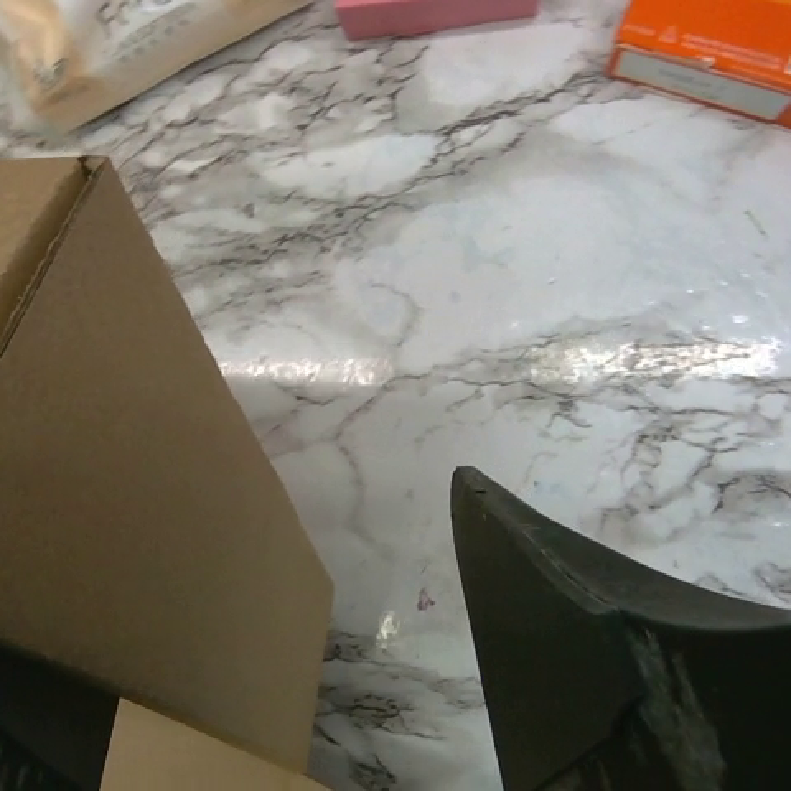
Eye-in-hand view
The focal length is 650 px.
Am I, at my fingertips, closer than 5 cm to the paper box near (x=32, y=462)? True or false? false
